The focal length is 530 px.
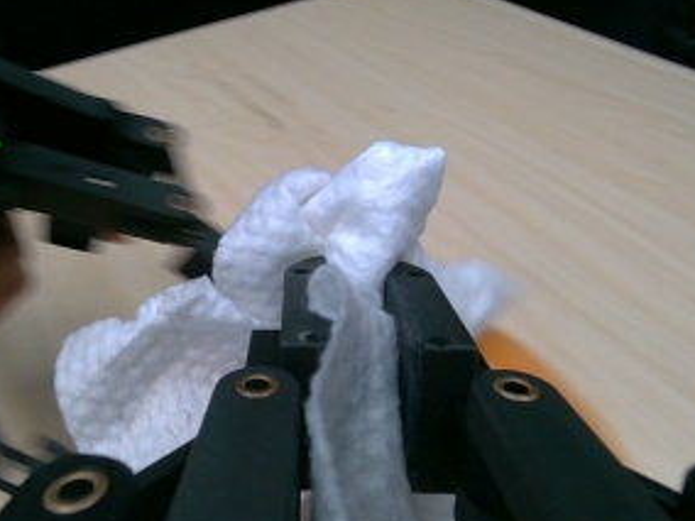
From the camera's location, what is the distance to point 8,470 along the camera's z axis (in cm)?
10.5

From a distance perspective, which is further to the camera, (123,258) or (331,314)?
(123,258)

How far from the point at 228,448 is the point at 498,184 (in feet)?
1.05

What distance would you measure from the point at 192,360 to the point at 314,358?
3.8 cm

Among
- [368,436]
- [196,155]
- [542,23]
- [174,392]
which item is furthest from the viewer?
[542,23]

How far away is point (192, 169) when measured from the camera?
13.64 inches

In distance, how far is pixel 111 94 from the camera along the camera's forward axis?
41.5 cm

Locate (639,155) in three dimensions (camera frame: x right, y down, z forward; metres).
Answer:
(0.199, -0.072, 0.382)

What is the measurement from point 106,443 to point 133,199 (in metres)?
0.06

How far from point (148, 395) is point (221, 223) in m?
0.21

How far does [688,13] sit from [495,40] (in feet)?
4.62

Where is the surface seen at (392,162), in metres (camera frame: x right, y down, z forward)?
(0.008, -0.019, 0.104)

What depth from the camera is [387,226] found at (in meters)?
0.10

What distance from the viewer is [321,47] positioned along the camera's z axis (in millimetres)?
489

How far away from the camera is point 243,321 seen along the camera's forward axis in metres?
0.10

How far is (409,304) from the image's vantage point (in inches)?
3.41

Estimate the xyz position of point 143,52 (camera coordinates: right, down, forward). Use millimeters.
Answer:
(-187, -190, 471)

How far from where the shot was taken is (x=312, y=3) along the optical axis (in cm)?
56.9

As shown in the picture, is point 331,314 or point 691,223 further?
point 691,223

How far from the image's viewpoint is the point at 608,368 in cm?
25.4

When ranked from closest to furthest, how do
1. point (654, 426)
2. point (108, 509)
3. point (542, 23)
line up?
point (108, 509), point (654, 426), point (542, 23)

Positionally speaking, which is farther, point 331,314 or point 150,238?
point 150,238

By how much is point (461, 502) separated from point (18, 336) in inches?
9.64
